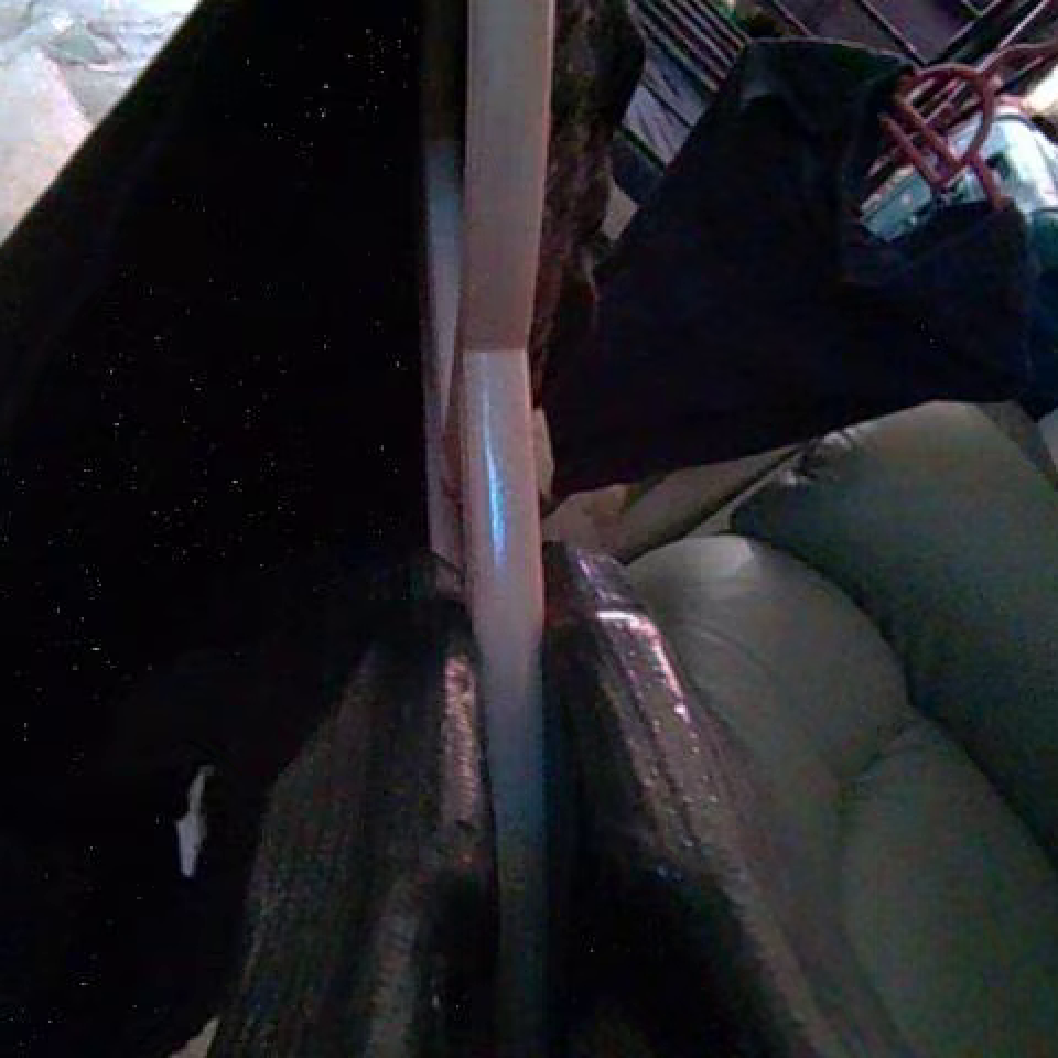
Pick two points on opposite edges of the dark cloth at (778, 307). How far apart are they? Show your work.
Real span: about 25.7 cm
Opposite edges: (729, 80), (807, 435)
Apparent span = sqrt((807 - 729)^2 + (435 - 80)^2) = 363 px
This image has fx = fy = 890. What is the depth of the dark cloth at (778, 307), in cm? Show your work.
Depth = focal length * real span / apparent span = 890 * 25.7 / 363 = 63.0 cm
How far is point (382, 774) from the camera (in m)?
0.06
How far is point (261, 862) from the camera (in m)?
0.06
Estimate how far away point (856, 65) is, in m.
0.58
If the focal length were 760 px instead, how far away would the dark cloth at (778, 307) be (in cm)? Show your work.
Depth = focal length * real span / apparent span = 760 * 25.7 / 363 = 53.8 cm
